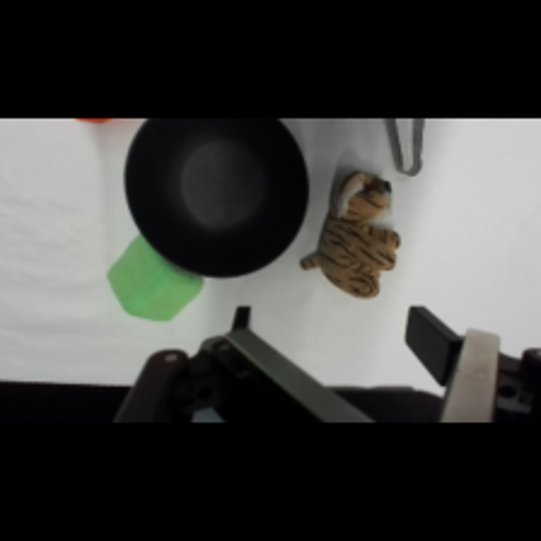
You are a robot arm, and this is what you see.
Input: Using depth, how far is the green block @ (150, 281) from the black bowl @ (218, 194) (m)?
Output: 0.13 m
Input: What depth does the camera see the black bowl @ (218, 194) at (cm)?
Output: 35 cm
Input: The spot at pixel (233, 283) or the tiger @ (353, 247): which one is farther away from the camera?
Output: the spot at pixel (233, 283)
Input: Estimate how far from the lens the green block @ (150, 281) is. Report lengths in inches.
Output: 13 in
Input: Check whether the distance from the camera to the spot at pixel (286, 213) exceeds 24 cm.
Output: yes
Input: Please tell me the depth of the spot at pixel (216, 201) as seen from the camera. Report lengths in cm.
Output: 35 cm
